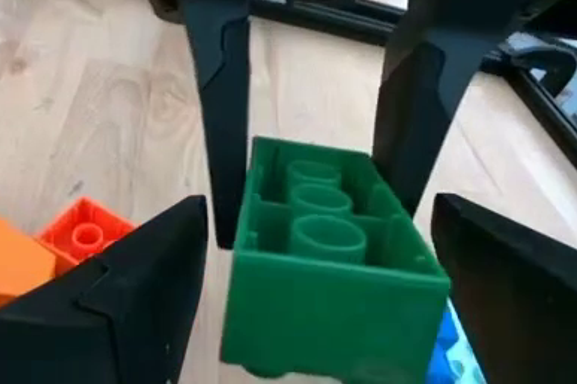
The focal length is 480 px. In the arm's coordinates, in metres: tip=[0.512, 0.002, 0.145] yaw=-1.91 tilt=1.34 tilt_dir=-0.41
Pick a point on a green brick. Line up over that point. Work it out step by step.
Green brick: pixel (334, 316)
Going straight down, the gripper lands at: (318, 212)
Offset right in the image ≈ -0.005 m (measured parallel to the ground, though from here the point appears right of the landing spot)
Offset up in the image ≈ -0.037 m
Image right, in the arm's axes = (cos(yaw), sin(yaw)) = (cos(-1.91), sin(-1.91)) = (-0.333, -0.943)
Image up, in the arm's axes = (-sin(yaw), cos(yaw)) = (0.943, -0.333)
Move = offset right · image right + offset up · image up = -0.005 · (-0.333, -0.943) + (-0.037) · (0.943, -0.333) = (-0.033, 0.017) m
Goal = tip + move = (0.512, 0.002) + (-0.033, 0.017) = (0.479, 0.019) m
Length of the move = √((-0.033)² + 0.017²) = 0.037 m
Lined up already (within 0.02 m)? 0.037 ≥ 0.02, so no
